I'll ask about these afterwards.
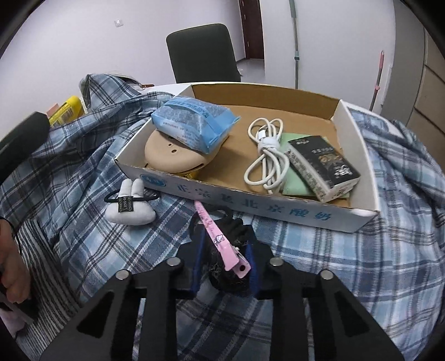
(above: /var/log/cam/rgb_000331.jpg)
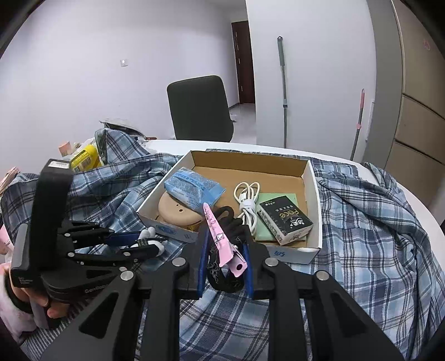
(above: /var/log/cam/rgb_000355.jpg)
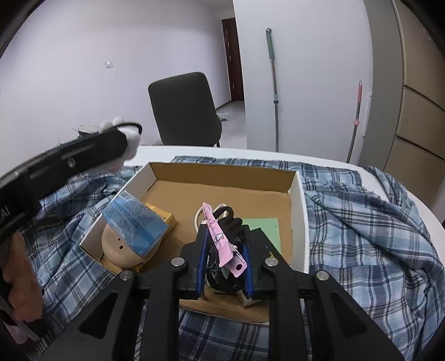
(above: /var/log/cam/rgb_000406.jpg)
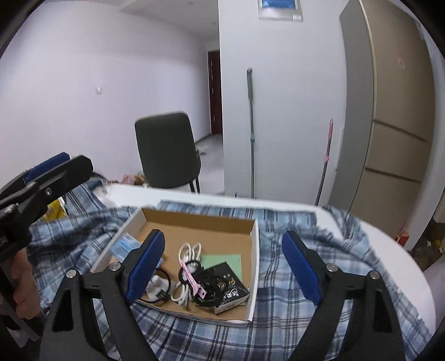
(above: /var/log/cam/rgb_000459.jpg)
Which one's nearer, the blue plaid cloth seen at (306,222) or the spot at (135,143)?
the blue plaid cloth seen at (306,222)
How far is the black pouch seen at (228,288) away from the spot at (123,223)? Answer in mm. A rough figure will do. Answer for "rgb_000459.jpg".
251 mm
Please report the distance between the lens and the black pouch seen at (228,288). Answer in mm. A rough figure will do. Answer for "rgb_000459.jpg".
189 mm
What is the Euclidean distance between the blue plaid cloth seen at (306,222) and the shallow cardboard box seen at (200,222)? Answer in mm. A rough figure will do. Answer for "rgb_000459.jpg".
225 mm
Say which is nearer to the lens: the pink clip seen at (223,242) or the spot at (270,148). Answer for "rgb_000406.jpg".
the pink clip seen at (223,242)
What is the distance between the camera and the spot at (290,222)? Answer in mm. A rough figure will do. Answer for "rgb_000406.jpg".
198 mm
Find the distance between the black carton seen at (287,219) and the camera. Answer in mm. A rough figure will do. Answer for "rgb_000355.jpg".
195 mm
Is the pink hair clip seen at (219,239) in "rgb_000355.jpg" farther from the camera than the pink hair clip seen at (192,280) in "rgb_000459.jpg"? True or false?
false
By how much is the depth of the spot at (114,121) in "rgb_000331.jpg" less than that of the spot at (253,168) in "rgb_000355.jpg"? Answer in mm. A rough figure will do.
101 mm
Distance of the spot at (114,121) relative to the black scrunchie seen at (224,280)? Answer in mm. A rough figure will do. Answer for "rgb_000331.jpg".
277 mm
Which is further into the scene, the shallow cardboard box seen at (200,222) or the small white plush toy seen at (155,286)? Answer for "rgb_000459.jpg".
the shallow cardboard box
